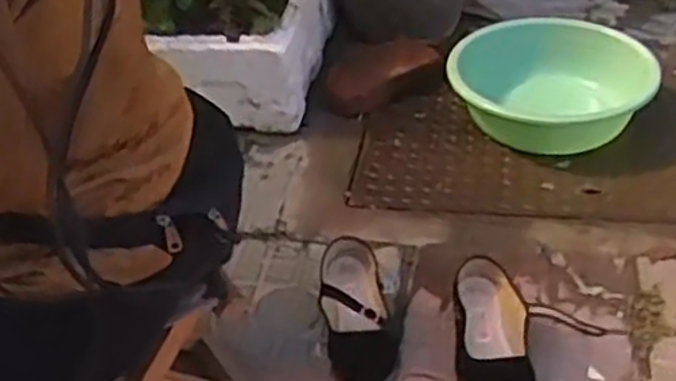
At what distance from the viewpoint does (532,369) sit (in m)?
1.009

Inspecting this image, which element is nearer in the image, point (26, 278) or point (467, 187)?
point (26, 278)

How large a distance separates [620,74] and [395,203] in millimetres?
530

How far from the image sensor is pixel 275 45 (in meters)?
1.417

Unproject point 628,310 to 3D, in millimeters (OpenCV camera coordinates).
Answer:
(381, 157, 1130)

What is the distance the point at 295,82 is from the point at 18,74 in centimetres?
98.5

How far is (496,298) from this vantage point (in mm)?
1074

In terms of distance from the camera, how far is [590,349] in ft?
3.508

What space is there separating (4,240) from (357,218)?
2.295 ft

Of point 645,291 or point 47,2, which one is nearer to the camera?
point 47,2

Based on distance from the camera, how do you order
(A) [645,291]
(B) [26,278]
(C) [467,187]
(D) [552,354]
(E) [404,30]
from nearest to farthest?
(B) [26,278] → (D) [552,354] → (A) [645,291] → (C) [467,187] → (E) [404,30]

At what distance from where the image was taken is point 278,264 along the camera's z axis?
4.048 ft

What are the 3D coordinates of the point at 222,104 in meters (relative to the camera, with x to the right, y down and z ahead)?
(-0.203, -0.152, 1.506)

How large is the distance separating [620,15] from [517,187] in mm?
624

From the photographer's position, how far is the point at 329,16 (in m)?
1.705

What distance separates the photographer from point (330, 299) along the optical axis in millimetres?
1079

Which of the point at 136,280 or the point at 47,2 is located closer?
the point at 47,2

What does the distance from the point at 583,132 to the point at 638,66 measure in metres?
0.294

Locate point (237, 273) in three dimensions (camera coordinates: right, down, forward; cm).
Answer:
(-14.5, 12.0, 122.8)

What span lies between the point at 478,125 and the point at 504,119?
100 millimetres

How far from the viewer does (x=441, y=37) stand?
172.2cm

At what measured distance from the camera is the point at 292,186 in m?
1.369

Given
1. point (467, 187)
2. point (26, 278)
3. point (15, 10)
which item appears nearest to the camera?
point (15, 10)
